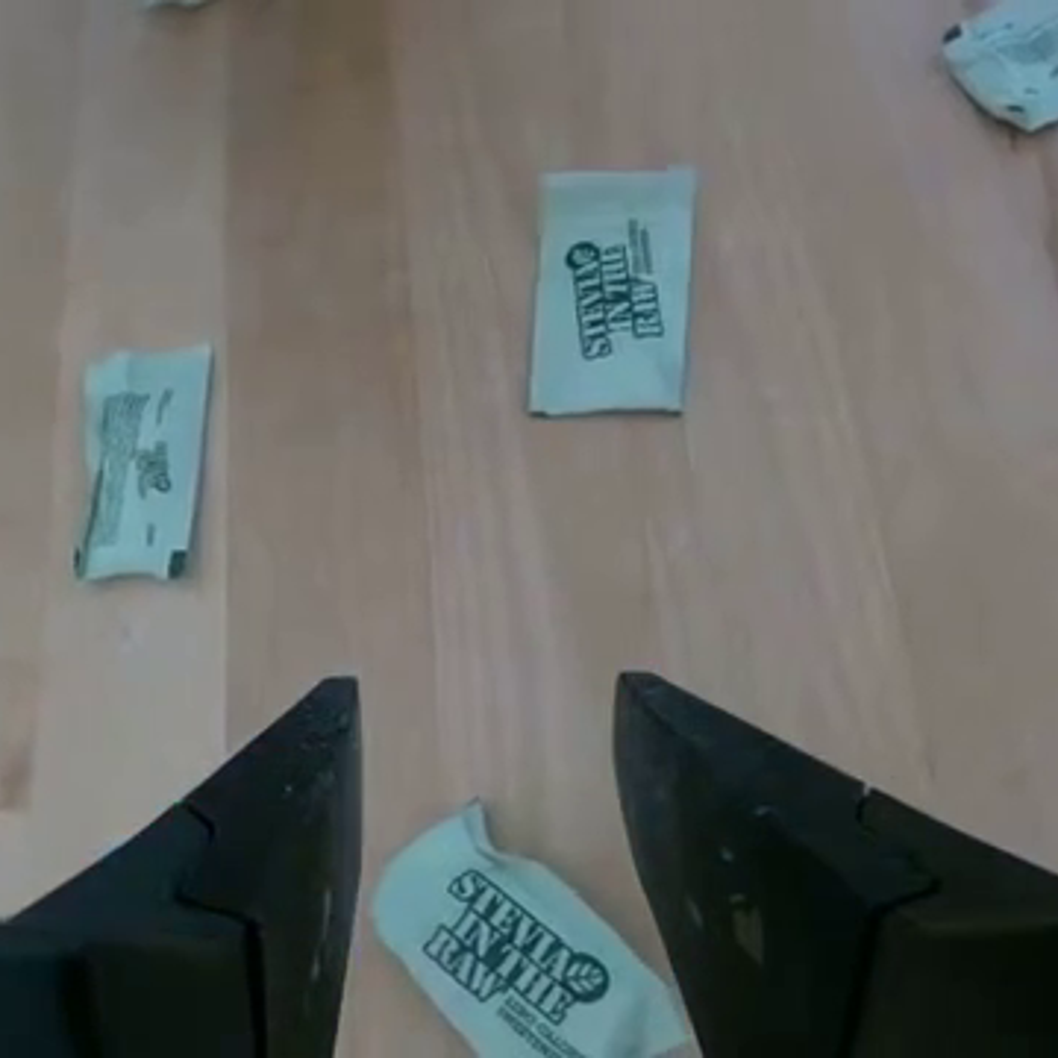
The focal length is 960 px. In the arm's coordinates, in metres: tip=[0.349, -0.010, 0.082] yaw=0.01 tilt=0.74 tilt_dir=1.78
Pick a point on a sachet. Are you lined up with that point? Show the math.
Sachet: pixel (506, 947)
Where the gripper would land if lowered straight down: (521, 790)
Error right in the image: about -0.004 m
Error up in the image: about -0.029 m
Image right, in the arm's axes = (cos(yaw), sin(yaw)) = (cos(0.01), sin(0.01)) = (1.000, 0.010)
Image up, in the arm's axes = (-sin(yaw), cos(yaw)) = (-0.010, 1.000)
Move = error right * image right + error up * image up = -0.004 * (1.000, 0.010) + (-0.029) * (-0.010, 1.000) = (-0.004, -0.029) m
New position = tip + move = (0.349, -0.010) + (-0.004, -0.029) = (0.345, -0.039) m
Length of the move = sqrt((-0.004)^2 + (-0.029)^2) = 0.029 m
Lined up (within 0.02 m)? 0.029 >= 0.02, so no
